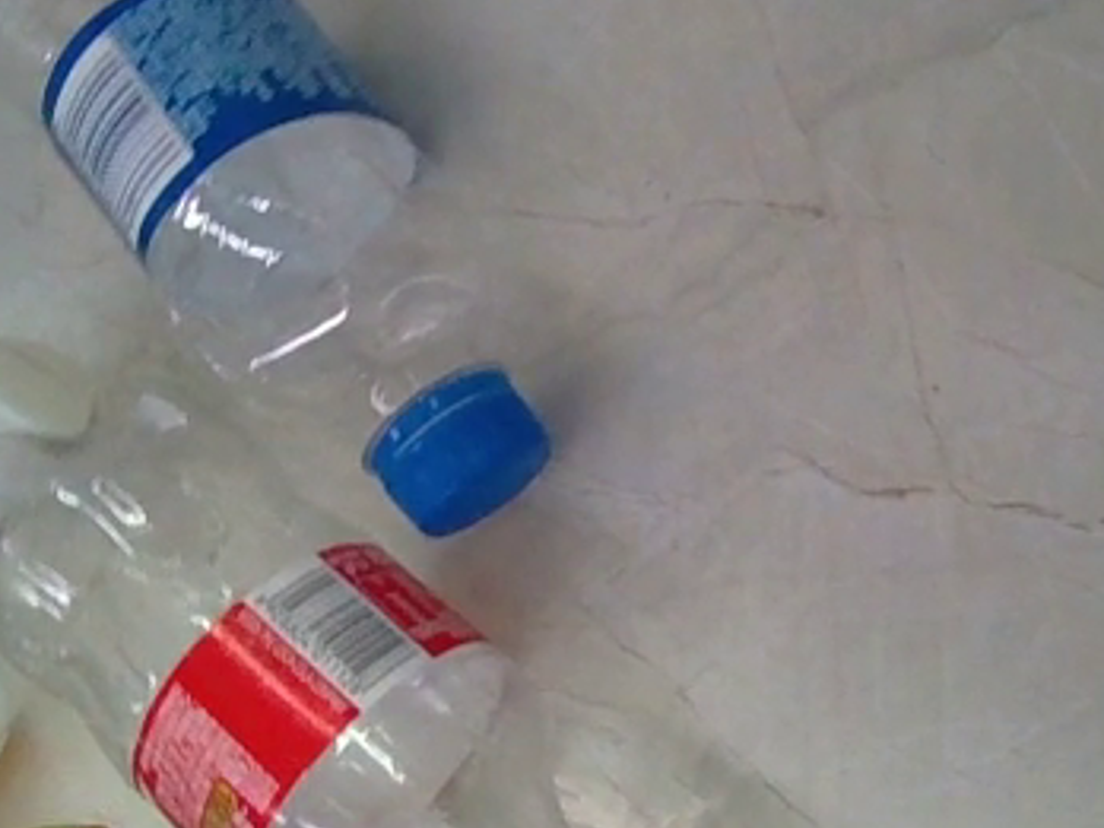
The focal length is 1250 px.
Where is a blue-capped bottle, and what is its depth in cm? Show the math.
Location: (210, 115)
Endpoints: (142, 257), (371, 98)
Size in the image = sqrt((371 - 142)^2 + (257 - 98)^2) = 279 px
True size ≈ 5.2 cm
Depth = focal length * true size / size in the image = 1250 * 5.2 / 279 = 23.3 cm
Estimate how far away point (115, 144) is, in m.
0.227
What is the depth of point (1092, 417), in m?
0.212
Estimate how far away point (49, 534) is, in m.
0.229
